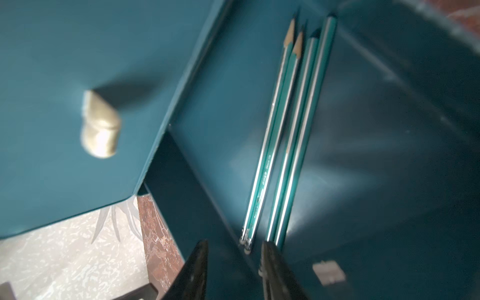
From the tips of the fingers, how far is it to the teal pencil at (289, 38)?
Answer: ~0.132 meters.
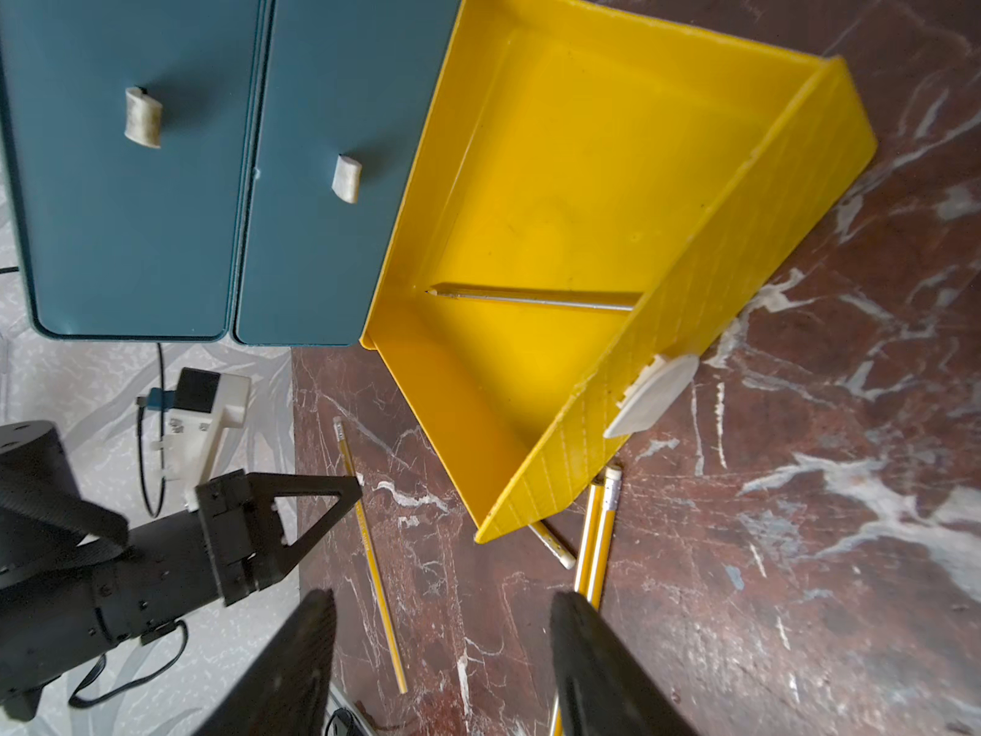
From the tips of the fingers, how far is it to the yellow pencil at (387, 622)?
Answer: ~0.349 meters.
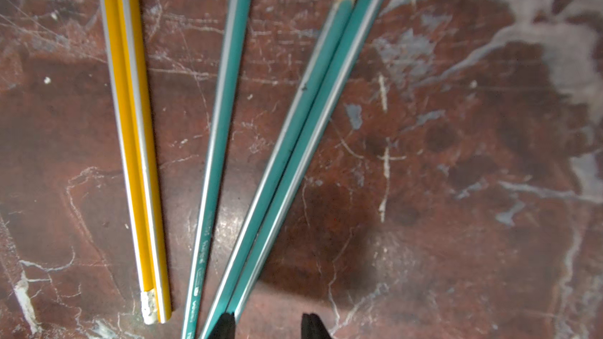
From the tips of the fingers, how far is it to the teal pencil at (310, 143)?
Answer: ~0.067 meters.
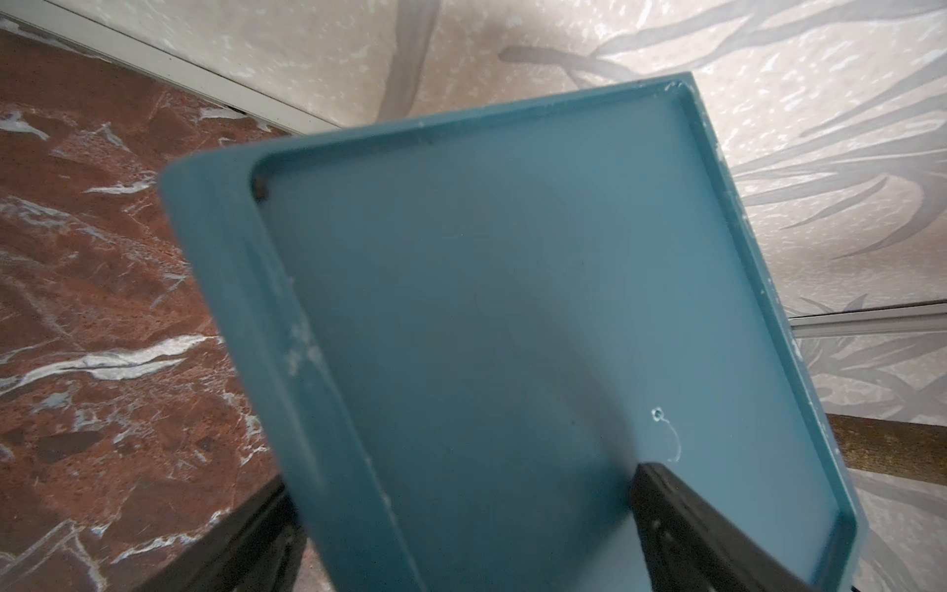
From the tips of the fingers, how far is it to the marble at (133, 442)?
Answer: ~0.247 meters.
